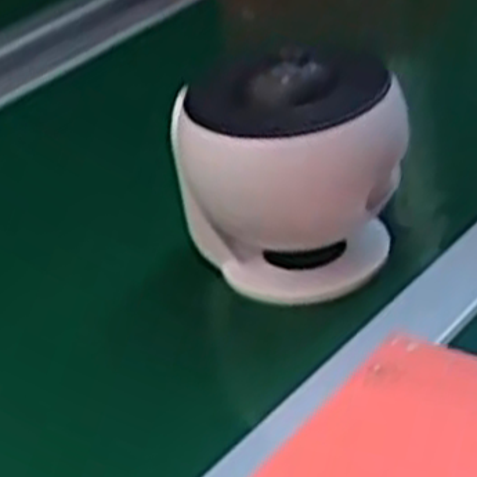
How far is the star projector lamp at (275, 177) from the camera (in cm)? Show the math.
Edges: (288, 48), (288, 306)
Actual size ≈ 13.8 cm
Apparent size = 306 − 48 = 258 px
Focal length ≈ 1090 px
Distance = focal length × actual size / apparent size = 1090 × 13.8 / 258 = 58.3 cm
